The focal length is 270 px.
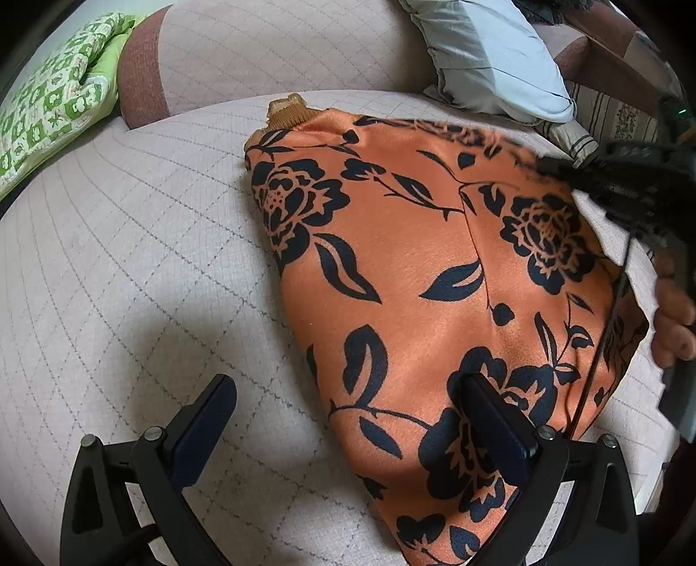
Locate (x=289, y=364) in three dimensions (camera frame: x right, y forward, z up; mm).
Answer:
(-29, 131, -34)

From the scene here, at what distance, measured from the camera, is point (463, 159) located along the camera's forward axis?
0.163 meters

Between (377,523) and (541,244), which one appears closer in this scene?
(377,523)

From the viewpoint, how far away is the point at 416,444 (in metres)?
0.084

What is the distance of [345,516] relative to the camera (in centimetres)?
9.7

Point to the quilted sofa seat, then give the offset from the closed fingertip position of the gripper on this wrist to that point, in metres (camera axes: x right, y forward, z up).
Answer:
(131, 261), offset (-0.155, 0.013, 0.060)

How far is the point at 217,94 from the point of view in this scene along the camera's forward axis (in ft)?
0.904

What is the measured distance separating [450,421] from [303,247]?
9.4cm

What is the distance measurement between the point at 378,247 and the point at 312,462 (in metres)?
0.104

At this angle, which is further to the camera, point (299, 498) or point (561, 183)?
point (561, 183)

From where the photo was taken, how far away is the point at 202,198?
176 mm

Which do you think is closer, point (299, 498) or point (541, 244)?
point (299, 498)

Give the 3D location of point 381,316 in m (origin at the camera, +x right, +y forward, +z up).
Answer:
(0.013, 0.098, -0.007)

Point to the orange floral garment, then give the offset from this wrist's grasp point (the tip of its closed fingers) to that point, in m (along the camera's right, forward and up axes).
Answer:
(413, 270), offset (0.027, -0.025, 0.046)

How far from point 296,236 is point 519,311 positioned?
0.113m

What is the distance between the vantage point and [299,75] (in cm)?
29.6

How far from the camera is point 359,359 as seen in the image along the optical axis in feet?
0.303

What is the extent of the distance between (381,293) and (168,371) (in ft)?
0.392

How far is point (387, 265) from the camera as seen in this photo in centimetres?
10.6
